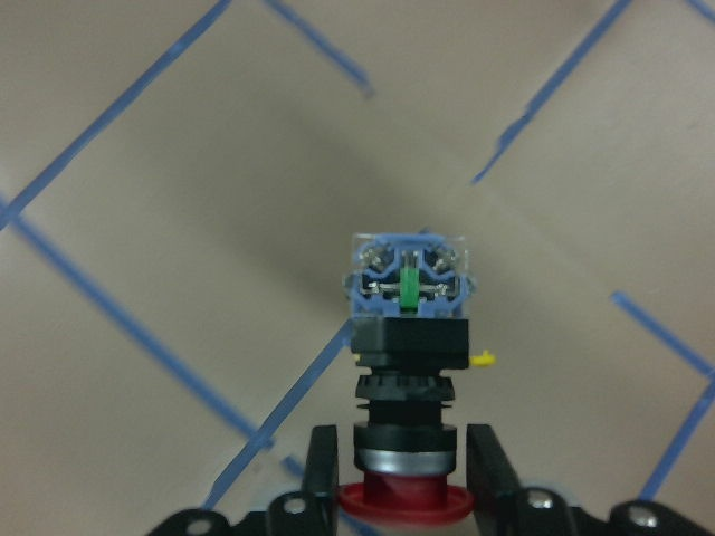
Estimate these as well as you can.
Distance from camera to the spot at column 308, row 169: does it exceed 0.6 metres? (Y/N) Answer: N.
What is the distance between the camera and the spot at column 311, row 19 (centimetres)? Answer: The depth is 41.3 centimetres.
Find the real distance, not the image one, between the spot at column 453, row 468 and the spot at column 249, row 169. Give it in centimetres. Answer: Approximately 30.2 centimetres.
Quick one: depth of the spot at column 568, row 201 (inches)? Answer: Close to 15.9 inches.
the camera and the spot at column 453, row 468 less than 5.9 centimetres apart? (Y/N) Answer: N.
